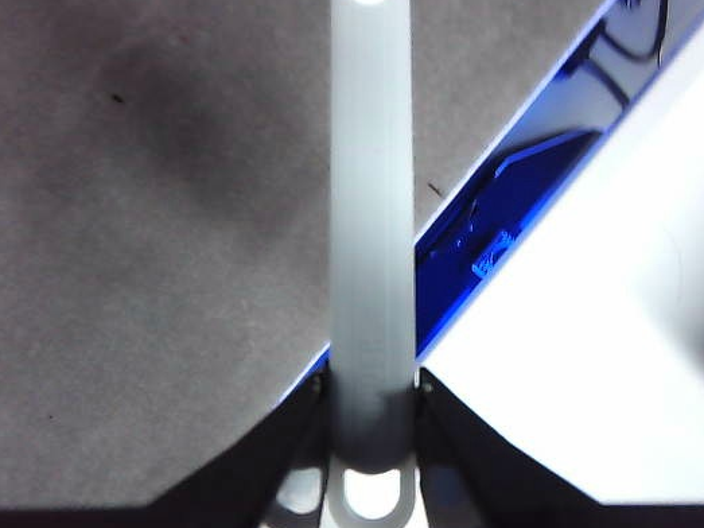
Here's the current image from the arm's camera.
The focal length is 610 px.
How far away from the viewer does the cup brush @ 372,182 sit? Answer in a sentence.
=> Its depth is about 11.1 centimeters.
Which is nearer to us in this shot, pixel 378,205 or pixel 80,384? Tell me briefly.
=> Going with pixel 378,205.
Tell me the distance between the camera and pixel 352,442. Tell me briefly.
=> About 11.6 centimeters.
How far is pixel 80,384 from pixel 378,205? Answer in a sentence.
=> I get 23.8 centimeters.
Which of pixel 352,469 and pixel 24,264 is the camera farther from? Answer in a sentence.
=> Pixel 24,264 is further away.
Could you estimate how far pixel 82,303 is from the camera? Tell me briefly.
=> Looks like 29.6 centimeters.
